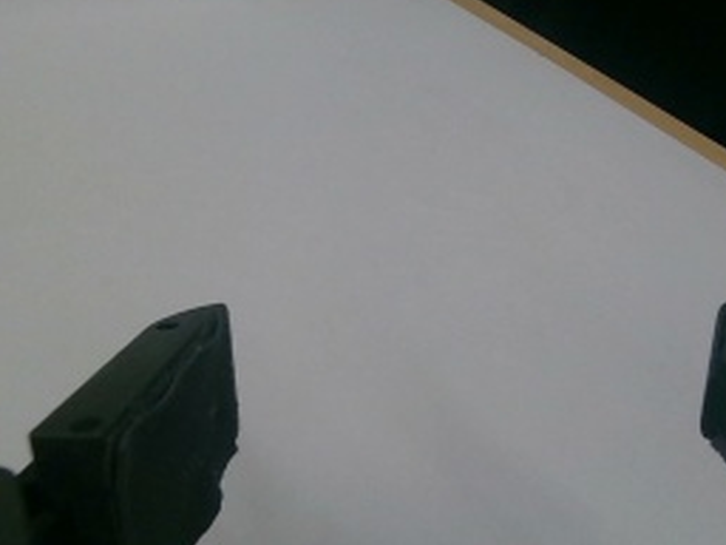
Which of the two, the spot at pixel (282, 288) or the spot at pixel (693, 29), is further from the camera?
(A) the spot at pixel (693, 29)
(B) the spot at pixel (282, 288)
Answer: (A) the spot at pixel (693, 29)
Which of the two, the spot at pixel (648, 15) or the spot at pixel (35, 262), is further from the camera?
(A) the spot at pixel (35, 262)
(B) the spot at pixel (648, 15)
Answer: (B) the spot at pixel (648, 15)
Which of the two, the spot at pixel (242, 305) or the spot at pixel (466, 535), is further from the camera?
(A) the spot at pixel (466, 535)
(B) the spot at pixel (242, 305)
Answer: (B) the spot at pixel (242, 305)
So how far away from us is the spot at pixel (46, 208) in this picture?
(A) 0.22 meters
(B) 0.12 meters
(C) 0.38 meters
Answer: (A) 0.22 meters
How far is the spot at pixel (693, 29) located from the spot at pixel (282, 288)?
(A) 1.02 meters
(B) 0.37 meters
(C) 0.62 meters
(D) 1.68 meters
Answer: (D) 1.68 meters
